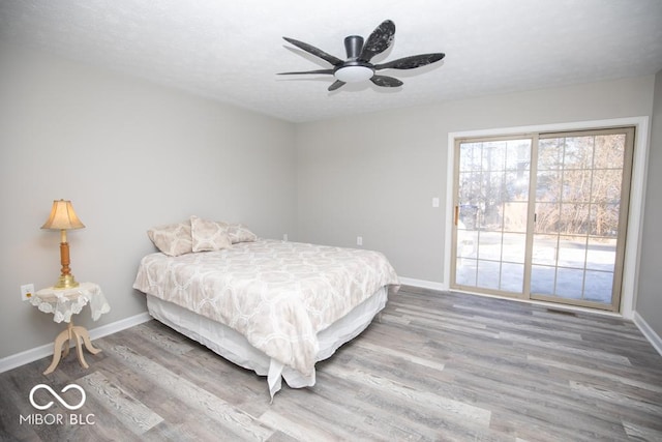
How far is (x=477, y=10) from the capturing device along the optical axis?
1968mm

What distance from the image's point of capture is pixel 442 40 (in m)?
2.36

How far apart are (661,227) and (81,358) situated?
480 cm

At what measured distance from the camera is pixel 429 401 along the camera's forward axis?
77.8 inches

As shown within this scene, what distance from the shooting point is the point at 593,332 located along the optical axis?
2.92 metres

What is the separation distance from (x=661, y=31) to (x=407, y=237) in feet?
9.69

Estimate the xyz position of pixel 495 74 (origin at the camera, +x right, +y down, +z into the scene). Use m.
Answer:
(1.58, -1.41, 3.01)

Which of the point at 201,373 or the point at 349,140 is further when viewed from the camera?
the point at 349,140

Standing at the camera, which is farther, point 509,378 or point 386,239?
point 386,239

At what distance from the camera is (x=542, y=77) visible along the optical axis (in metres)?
3.08

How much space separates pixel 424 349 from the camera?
8.61 ft

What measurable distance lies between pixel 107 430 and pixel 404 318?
2.53m

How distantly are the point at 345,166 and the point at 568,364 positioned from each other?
11.4 ft

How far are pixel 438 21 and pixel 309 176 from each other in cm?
331

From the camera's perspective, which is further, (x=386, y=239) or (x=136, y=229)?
(x=386, y=239)

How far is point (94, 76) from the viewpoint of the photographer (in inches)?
109

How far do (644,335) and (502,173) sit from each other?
2038mm

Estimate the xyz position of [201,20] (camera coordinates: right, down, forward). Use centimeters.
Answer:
(-86, -132, 207)

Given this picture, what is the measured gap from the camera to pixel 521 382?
2.17 meters

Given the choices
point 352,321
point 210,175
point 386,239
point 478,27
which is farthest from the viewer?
point 386,239

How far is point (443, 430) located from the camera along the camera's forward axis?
5.70 feet

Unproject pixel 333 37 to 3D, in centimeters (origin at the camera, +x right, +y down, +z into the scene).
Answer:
(2, -134, 230)

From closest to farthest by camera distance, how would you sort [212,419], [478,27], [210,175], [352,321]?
[212,419], [478,27], [352,321], [210,175]
